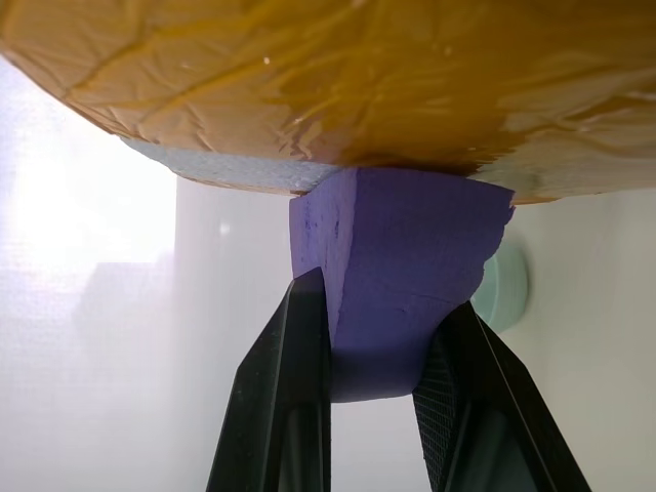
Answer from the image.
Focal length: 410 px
Input: How far does the surface at (375, 367) lie from the point of view of this shot?
Output: 2.9 in
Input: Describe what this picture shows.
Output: A black two-fingered gripper holds a purple block against a larger object covered in shiny brown tape, above a pale, glossy surface.
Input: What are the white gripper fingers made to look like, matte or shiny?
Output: The gripper fingers are black, not white.
Input: The surface at (509, 267) closer than the surface at (298, 283)? (yes/no)
Output: no
Input: Which object lies further away from the lens, the purple foam block at (399, 256) or the surface at (549, 27)?
Output: the purple foam block at (399, 256)
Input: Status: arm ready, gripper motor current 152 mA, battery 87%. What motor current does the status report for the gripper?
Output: The gripper motor current is 152 mA.
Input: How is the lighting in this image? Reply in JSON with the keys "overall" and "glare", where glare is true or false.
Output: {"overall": "bright", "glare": true}
